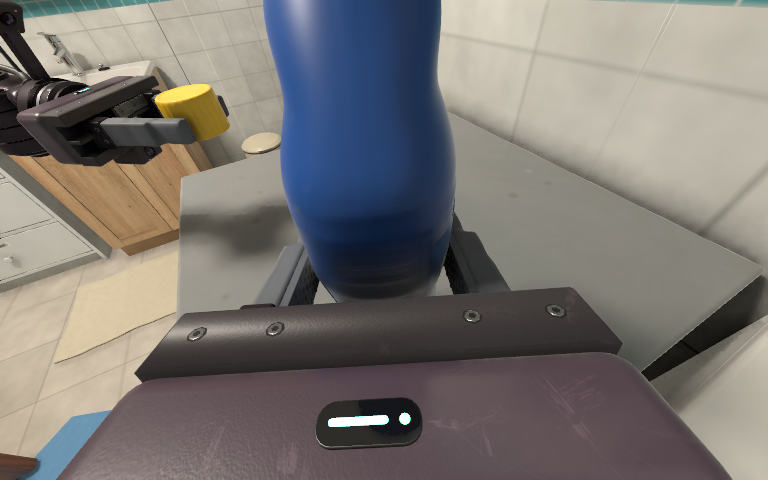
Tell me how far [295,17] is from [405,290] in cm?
8.5

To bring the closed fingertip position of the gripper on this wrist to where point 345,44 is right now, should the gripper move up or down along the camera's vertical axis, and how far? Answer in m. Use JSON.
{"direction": "up", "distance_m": 0.039}

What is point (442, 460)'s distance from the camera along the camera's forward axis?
0.04 m

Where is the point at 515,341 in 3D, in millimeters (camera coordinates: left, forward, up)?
(-30, 62, -23)

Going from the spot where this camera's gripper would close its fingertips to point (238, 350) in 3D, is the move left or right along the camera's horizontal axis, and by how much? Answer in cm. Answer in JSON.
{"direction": "left", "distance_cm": 3.3}

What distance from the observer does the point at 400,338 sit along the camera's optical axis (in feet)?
0.22

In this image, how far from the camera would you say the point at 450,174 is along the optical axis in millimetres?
84

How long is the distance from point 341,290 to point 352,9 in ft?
0.27

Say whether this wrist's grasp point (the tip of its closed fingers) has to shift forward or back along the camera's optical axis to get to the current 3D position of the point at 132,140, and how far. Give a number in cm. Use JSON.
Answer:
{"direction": "forward", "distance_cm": 8.7}

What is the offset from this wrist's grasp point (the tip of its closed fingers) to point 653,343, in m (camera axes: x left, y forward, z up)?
(-0.238, 0.079, -0.098)

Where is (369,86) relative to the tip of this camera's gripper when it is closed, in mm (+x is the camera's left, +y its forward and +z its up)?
(2, -96, 30)

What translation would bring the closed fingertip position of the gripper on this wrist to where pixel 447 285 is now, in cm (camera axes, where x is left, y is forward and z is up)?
(-7.1, 13.8, -5.7)

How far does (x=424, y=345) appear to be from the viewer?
0.06m

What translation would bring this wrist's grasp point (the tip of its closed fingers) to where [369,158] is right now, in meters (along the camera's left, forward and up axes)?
(0.002, -0.093, 0.014)

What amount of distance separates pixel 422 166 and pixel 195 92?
0.904 ft

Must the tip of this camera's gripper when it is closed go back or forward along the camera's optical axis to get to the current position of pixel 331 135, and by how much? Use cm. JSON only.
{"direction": "back", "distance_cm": 9.4}

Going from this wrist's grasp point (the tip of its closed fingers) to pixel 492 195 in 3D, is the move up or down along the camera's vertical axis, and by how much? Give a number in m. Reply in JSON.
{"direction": "up", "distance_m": 0.058}

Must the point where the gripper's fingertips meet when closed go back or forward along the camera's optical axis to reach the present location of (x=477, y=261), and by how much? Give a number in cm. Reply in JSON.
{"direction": "back", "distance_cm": 5.4}

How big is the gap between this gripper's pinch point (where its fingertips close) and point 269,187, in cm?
36.9

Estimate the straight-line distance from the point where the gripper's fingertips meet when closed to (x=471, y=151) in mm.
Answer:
404
